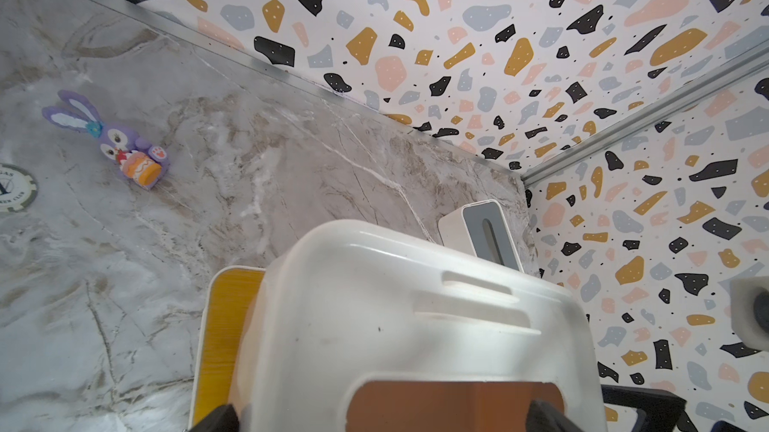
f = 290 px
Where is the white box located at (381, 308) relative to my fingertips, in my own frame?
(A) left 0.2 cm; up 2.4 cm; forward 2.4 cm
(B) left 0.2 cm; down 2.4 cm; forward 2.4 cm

(A) left 0.2 cm; up 2.4 cm; forward 2.4 cm

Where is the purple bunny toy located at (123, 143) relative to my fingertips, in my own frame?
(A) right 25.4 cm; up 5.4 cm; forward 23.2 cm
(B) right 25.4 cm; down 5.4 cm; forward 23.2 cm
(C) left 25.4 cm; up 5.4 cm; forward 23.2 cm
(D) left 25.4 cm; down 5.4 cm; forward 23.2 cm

(C) left 25.4 cm; up 5.4 cm; forward 23.2 cm

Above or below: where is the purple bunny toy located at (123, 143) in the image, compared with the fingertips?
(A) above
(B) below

(A) above

